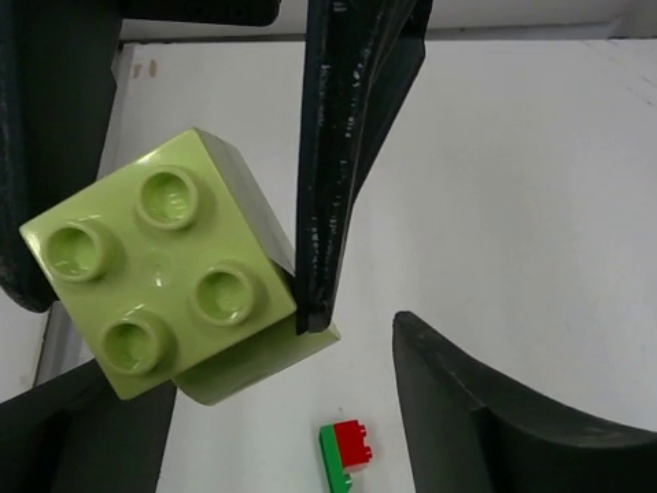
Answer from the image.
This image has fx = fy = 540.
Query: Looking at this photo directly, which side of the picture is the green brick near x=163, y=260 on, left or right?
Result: Left
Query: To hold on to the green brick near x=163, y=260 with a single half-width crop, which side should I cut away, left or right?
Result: Right
